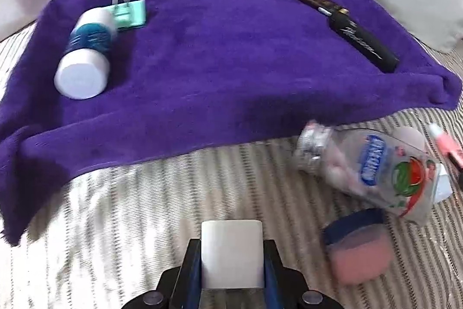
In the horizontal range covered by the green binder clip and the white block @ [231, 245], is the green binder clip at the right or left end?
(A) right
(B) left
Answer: B
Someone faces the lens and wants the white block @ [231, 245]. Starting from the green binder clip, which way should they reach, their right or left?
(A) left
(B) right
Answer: A
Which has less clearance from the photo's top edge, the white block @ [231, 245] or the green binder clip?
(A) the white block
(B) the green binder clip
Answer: B
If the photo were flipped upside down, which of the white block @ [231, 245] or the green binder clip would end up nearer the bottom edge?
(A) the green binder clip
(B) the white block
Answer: A
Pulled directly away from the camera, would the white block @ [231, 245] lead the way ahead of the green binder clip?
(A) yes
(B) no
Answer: B
